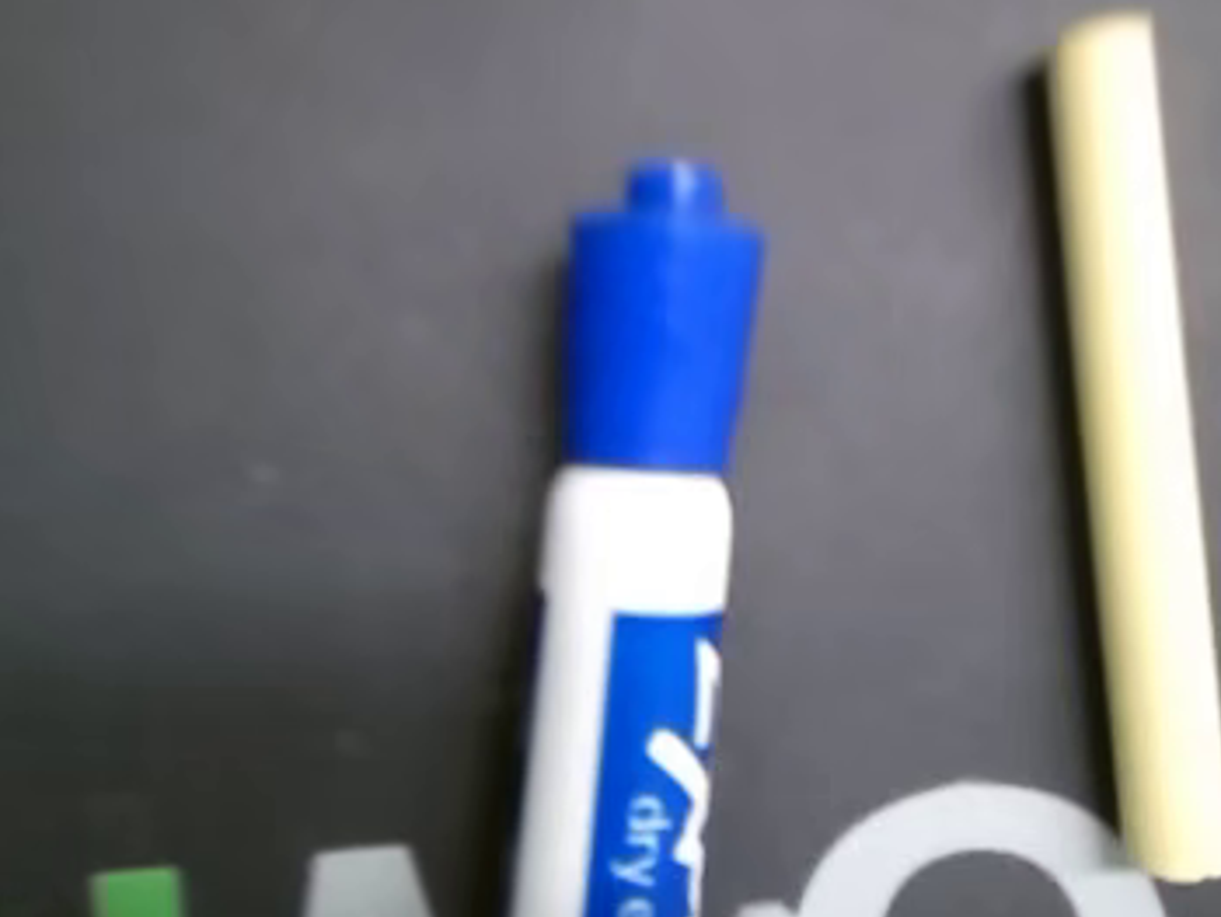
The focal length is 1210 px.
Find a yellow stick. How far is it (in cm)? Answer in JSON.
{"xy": [1139, 451], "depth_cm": 11.2}
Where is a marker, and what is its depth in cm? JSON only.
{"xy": [626, 765], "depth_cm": 10.2}
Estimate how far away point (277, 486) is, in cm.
11.9
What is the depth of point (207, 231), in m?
0.12
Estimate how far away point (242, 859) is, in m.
0.12
